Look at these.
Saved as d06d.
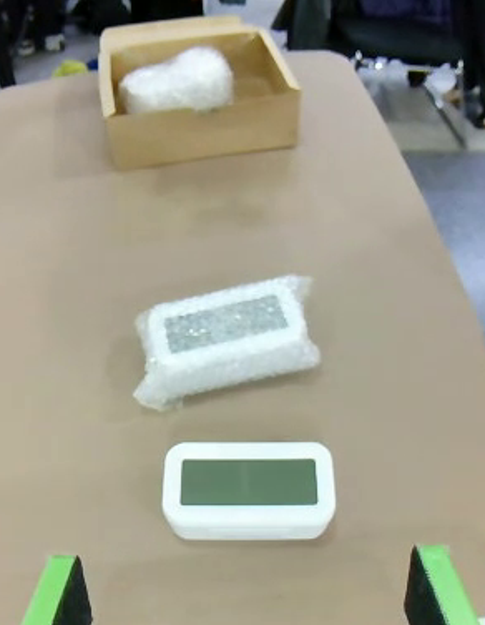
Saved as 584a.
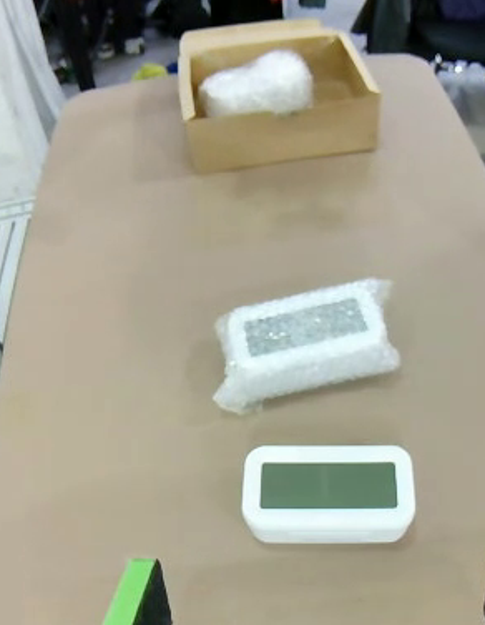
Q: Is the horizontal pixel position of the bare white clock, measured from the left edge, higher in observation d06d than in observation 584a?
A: no
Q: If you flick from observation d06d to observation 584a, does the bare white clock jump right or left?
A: right
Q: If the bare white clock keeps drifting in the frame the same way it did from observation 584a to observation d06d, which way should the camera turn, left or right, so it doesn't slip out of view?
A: left
